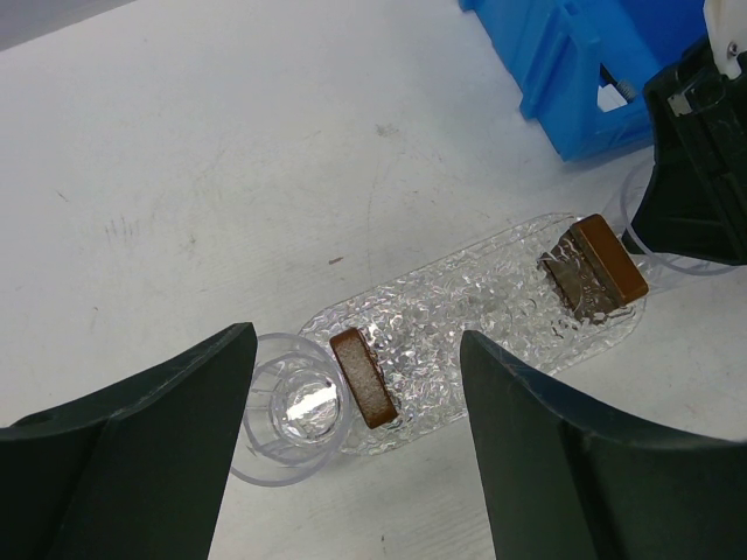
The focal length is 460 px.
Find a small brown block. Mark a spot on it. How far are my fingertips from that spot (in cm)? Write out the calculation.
Where the fingertips would meet: pixel (355, 338), depth ≈ 14.9 cm
Small brown block: pixel (356, 361), depth ≈ 27.1 cm
Forward = object depth - fingertip depth = 27.1 - 14.9 = 12.2 cm
Right of the fingertips ≈ -0.4 cm
Down from the fingertips ≈ 2.7 cm
Total distance = √(forward² + right² + down²) = √(12.2² + (-0.4)² + 2.7²) = 12.5 cm
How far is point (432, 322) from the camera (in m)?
0.35
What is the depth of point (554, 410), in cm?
8.2
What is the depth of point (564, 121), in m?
0.35
